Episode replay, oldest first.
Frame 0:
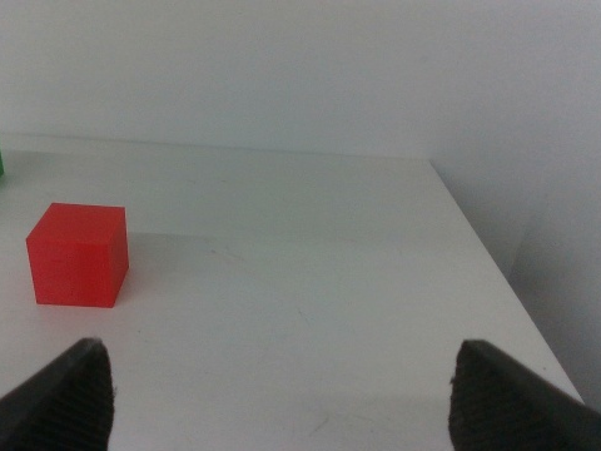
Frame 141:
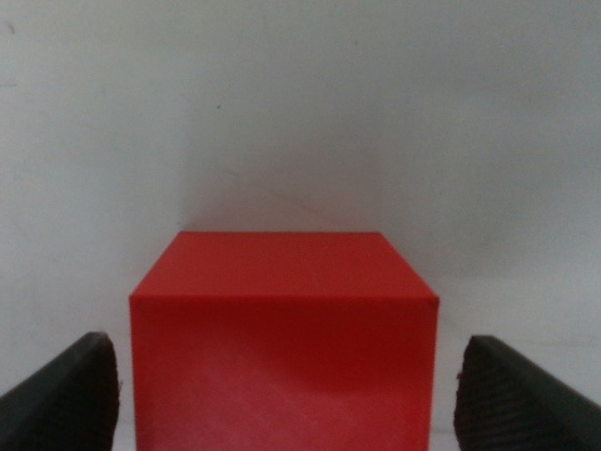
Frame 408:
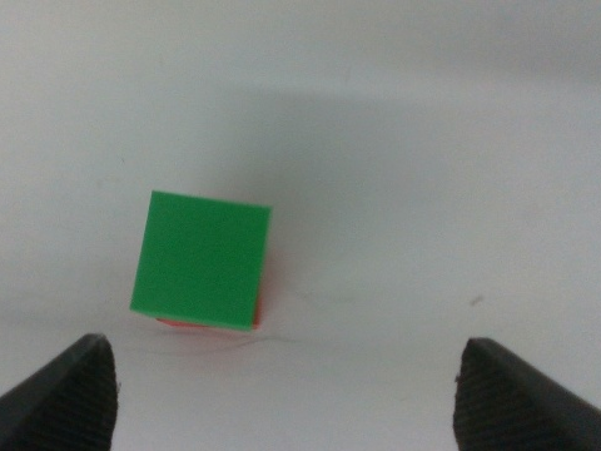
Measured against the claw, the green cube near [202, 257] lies left.
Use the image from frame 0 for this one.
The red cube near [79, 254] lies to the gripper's left.
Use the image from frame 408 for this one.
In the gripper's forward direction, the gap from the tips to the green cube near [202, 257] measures 4.7 inches.
